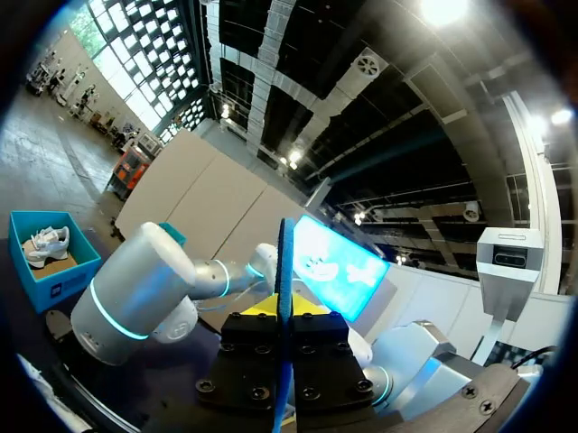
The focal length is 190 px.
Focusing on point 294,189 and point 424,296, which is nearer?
point 424,296

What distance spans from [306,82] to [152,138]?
4.377m

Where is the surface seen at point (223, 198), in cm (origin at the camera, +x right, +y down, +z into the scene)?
(-72.2, -25.0, 207.4)

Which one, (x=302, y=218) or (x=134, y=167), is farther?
(x=134, y=167)

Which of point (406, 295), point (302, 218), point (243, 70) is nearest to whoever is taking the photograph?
point (302, 218)

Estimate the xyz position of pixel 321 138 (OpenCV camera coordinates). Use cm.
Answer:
(128.4, -305.9, 653.6)

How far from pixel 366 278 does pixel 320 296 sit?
17.67 inches

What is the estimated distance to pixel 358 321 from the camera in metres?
2.205

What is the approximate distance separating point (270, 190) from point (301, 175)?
7.033m

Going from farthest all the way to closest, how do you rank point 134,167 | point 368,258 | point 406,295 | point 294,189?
point 294,189 → point 134,167 → point 406,295 → point 368,258

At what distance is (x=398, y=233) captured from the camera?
7.533 m

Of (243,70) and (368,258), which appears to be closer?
(368,258)

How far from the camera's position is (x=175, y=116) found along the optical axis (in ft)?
20.829

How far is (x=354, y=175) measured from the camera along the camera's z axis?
671.1 centimetres

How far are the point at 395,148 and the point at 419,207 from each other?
97.20 inches

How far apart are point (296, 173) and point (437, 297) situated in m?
7.972

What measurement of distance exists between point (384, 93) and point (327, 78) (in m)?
1.563

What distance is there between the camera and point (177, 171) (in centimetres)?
208.5

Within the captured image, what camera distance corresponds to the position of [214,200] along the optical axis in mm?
2063

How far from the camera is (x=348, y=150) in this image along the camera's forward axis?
242.60 inches

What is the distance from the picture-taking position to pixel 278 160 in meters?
8.529

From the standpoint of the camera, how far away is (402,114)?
12.473 ft

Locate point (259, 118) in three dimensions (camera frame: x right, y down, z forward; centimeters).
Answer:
(-113.1, -419.8, 697.8)
